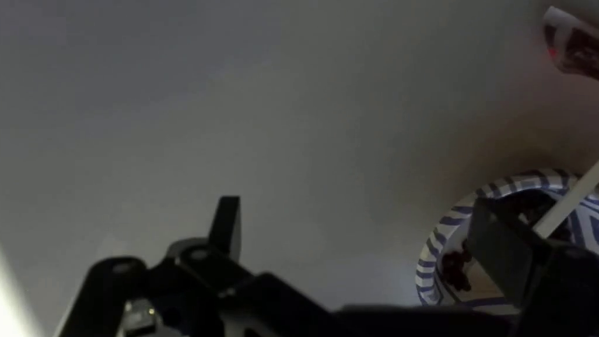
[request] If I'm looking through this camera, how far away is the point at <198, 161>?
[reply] 300 millimetres
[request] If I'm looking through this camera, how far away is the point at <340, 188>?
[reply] 321 millimetres
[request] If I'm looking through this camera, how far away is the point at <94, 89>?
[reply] 272 millimetres
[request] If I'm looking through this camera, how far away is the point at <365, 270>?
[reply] 354 millimetres
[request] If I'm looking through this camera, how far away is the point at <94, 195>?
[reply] 302 millimetres
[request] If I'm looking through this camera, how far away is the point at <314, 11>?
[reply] 268 millimetres
